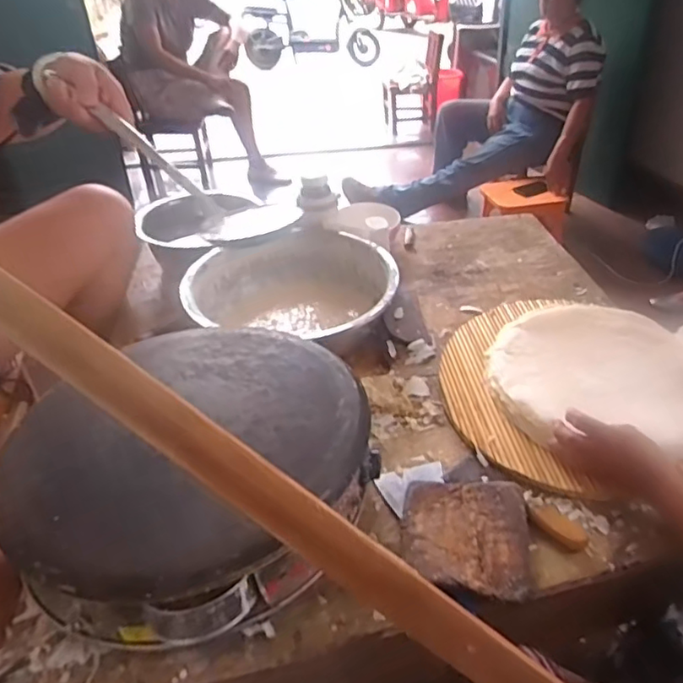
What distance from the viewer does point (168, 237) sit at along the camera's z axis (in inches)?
50.67

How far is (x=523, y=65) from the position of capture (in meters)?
2.148

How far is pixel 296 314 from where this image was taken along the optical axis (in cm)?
110.6

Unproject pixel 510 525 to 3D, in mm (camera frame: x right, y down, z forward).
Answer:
(211, 220, 704)

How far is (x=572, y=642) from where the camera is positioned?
1.062 meters

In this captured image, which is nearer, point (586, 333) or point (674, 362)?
point (674, 362)

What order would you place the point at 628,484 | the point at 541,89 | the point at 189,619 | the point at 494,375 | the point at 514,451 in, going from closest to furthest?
the point at 189,619 → the point at 628,484 → the point at 514,451 → the point at 494,375 → the point at 541,89

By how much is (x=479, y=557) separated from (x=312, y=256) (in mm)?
662

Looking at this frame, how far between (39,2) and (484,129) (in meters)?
1.650

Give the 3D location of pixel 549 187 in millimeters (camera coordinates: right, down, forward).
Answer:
(834, -621, 2138)

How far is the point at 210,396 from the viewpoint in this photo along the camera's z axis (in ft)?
2.366

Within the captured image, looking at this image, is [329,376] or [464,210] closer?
[329,376]

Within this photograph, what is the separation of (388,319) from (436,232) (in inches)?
15.38

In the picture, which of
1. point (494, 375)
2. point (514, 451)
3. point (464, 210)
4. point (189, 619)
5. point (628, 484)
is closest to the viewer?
point (189, 619)

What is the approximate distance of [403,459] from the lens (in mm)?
838

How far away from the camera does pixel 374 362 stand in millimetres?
1016

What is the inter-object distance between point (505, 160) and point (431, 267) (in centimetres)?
136.2

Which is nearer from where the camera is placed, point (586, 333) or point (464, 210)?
point (586, 333)

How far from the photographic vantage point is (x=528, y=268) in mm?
1226

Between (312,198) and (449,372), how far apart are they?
1.549ft

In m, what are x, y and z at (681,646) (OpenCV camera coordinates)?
(0.383, 0.338, 0.626)

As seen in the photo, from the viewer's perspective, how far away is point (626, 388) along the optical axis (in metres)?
0.894

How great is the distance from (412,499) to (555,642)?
1.854 feet
